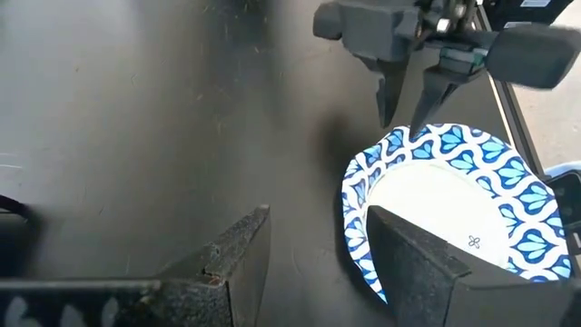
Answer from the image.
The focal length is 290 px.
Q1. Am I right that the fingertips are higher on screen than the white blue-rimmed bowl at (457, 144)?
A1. No.

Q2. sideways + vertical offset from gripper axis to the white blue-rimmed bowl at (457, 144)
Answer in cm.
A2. 15.6 centimetres to the right and 2.5 centimetres down.

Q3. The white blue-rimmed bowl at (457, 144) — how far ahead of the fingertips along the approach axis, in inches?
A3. ~7.5 inches.

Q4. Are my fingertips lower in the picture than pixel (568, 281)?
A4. No.

